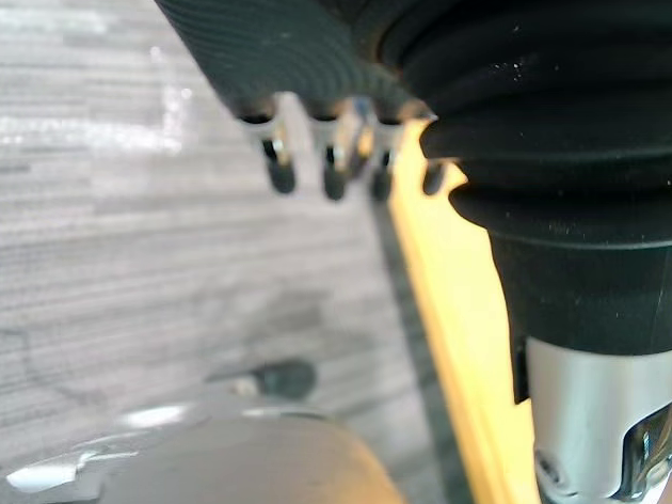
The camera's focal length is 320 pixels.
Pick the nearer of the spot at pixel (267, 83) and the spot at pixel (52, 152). It looks like the spot at pixel (267, 83) is nearer.
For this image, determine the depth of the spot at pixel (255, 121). Its depth is about 12.7 cm.
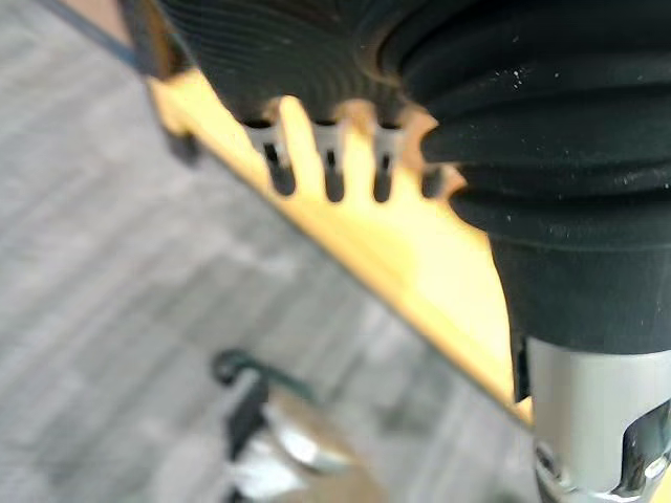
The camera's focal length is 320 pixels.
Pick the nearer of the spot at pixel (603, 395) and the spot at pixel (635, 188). It looks like the spot at pixel (635, 188) is nearer.
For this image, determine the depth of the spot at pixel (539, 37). Its depth is about 4.7 cm.
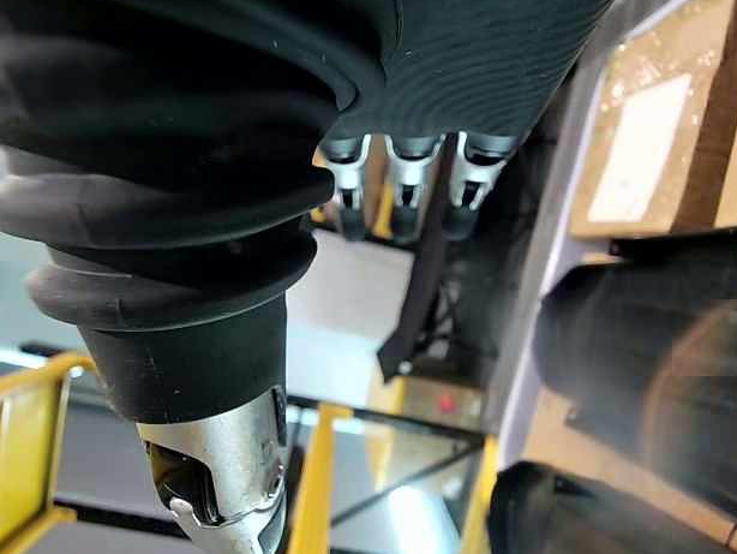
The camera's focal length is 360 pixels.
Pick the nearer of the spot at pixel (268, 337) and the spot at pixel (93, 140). It looks like the spot at pixel (93, 140) is nearer.
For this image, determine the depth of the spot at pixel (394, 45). Its depth is about 6.9 cm.
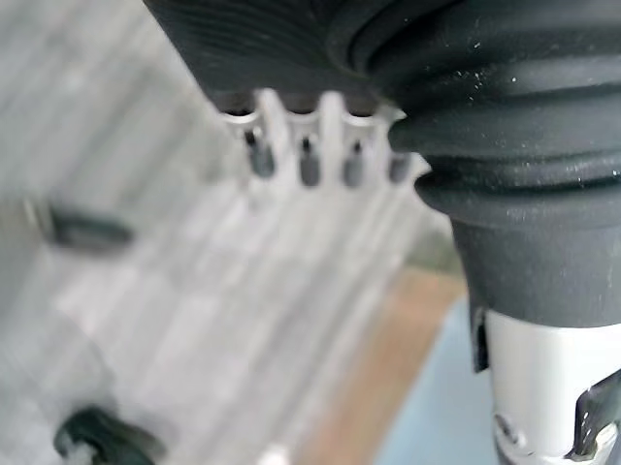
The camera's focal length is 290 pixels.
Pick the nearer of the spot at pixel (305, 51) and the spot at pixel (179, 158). It looks like the spot at pixel (305, 51) is nearer.
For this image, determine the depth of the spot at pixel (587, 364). Its depth is about 7.1 cm.
